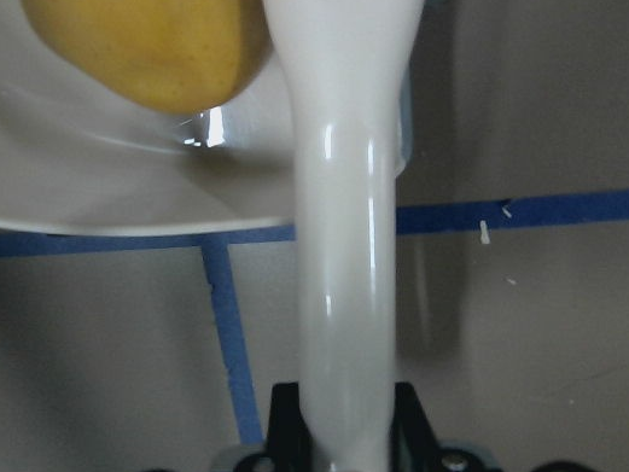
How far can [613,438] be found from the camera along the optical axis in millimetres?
202

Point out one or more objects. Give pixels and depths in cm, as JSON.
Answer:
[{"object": "brush handle", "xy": [345, 227], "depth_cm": 12.8}]

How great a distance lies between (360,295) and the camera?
5.13 inches

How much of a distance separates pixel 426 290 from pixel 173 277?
90mm

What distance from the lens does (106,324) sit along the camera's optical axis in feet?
0.704

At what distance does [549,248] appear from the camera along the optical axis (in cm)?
17.8

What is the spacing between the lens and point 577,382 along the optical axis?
0.195m

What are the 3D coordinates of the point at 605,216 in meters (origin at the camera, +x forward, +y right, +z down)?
(0.172, 0.088, -0.006)

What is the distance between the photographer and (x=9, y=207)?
5.87 inches

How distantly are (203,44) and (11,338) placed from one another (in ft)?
0.529

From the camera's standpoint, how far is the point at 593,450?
205 millimetres

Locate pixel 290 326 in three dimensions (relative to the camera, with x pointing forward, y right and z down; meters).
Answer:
(0.203, -0.009, 0.033)

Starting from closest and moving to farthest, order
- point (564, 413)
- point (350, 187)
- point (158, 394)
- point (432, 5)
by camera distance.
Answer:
point (350, 187)
point (432, 5)
point (564, 413)
point (158, 394)

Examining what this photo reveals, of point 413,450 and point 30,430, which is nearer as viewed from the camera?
point 413,450

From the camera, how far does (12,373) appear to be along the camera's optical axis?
0.231 m

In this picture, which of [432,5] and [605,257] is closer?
[432,5]

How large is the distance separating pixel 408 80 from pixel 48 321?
163 millimetres
